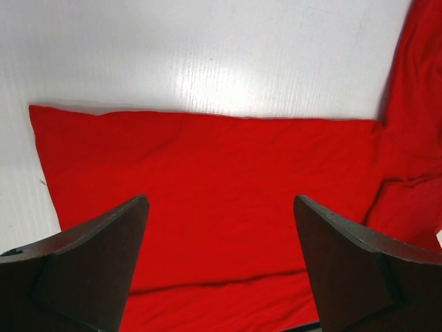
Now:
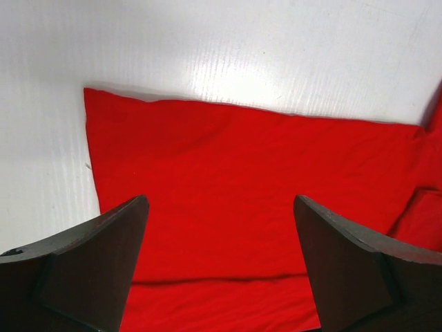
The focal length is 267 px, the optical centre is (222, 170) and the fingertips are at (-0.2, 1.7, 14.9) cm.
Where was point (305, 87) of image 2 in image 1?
[257, 90]
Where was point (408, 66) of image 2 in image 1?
[358, 63]
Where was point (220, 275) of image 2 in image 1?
[193, 281]
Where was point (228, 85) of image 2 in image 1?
[178, 93]
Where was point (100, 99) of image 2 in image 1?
[47, 115]
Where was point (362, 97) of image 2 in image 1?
[317, 96]
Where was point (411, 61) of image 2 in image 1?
[360, 58]
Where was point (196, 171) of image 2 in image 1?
[155, 179]
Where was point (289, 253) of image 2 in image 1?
[261, 254]
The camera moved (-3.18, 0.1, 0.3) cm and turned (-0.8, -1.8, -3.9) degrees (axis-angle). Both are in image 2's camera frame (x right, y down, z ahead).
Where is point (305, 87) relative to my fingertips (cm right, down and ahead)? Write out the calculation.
In image 1: (257, 90)
Lens distortion: small
With the camera's turn undone = (257, 90) rotated by (0.8, 1.8, 3.9) degrees = (271, 88)
Disparity in x = 271 - 305 = -34 px
Pixels from centre = 271 - 222 = 49 px
Depth = (focal length * move right - pixels from centre * move ahead) / disparity = (267 * (-3.18) - 49 * 0.3) / (-34) = (-849.06 - 14.7) / (-34) = -863.76 / (-34) = 25.4 cm
Right of the camera = (x - centre x) * depth / focal length = (305 - 222) * 25.4 / 267 = 7.9 cm
Down from the camera = (y - centre y) * depth / focal length = (87 - 170) * 25.4 / 267 = -7.9 cm
From the fingertips = (right, down, depth) - fingertips = (7.9, -7.9, 25.4) - (-0.2, 1.7, 14.9) = (8.1, -9.6, 10.5) cm
Between the fingers? no
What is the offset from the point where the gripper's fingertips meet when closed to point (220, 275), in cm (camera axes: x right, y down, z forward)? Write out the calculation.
In image 1: (193, 281)
Lens distortion: small
With the camera's turn undone = (193, 281) rotated by (0.8, 1.8, 3.9) degrees = (194, 274)
Disparity in x = 194 - 220 = -26 px
Pixels from centre = 194 - 222 = -28 px
Depth = (focal length * move right - pixels from centre * move ahead) / disparity = (267 * (-3.18) - (-28) * 0.3) / (-26) = (-849.06 - (-8.4)) / (-26) = -840.66 / (-26) = 32.3 cm
Right of the camera = (x - centre x) * depth / focal length = (220 - 222) * 32.3 / 267 = -0.2 cm
Down from the camera = (y - centre y) * depth / focal length = (275 - 170) * 32.3 / 267 = 12.7 cm
From the fingertips = (right, down, depth) - fingertips = (-0.2, 12.7, 32.3) - (-0.2, 1.7, 14.9) = (0.0, 11.0, 17.4) cm
Between the fingers? no
